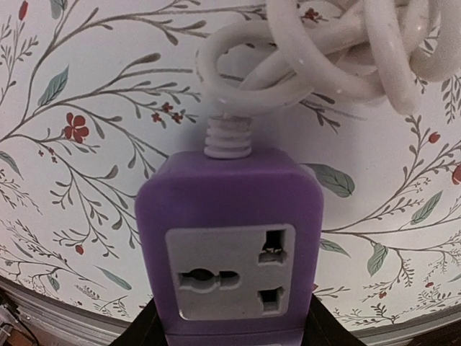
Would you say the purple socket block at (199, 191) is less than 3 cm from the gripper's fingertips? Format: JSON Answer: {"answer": false}
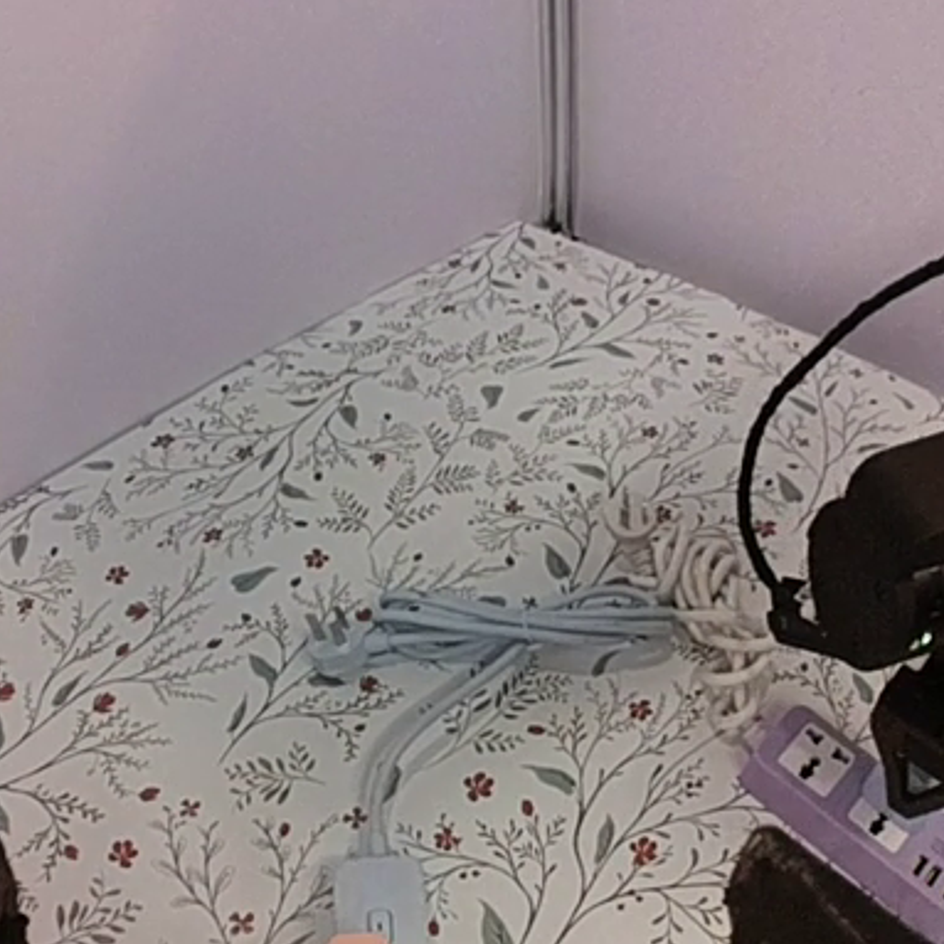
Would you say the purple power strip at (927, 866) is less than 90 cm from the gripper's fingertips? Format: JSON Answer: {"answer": true}
